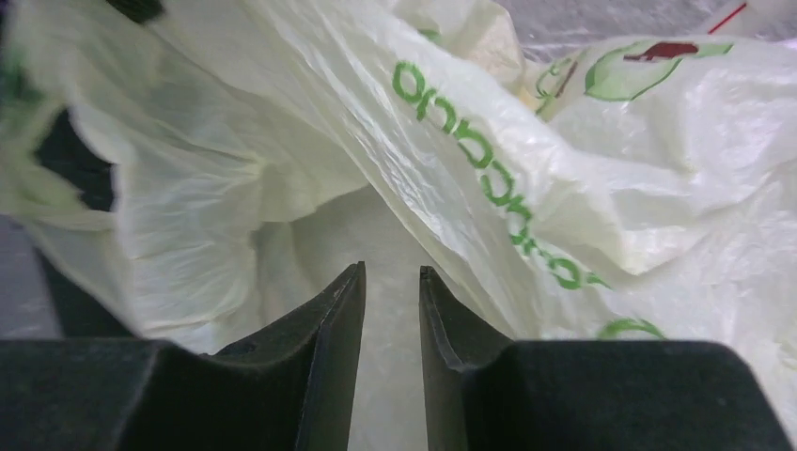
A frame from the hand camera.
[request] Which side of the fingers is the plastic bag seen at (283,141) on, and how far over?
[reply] For the plastic bag seen at (283,141): 5.0 cm to the left.
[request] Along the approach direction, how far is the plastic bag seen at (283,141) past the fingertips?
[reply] I'd say 6.6 cm.
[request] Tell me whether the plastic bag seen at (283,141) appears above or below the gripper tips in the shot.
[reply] The plastic bag seen at (283,141) appears above the gripper tips in the shot.
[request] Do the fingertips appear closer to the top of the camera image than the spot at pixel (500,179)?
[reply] No.
